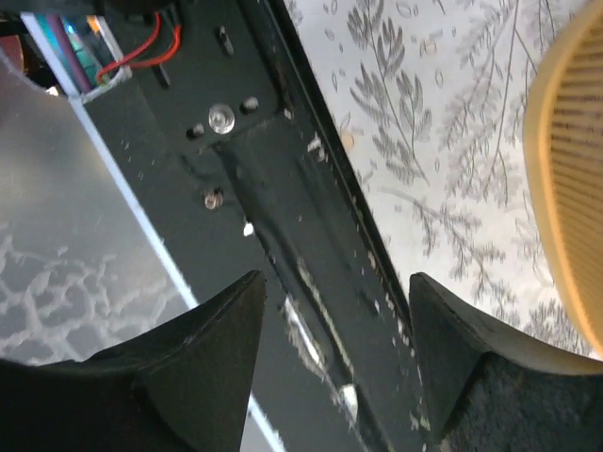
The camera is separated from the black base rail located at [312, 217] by 25 centimetres.
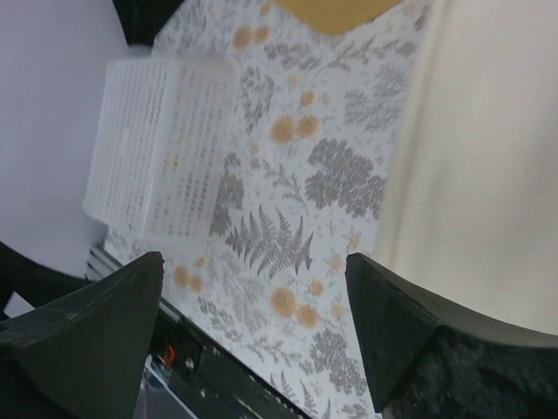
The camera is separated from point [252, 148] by 56 centimetres.
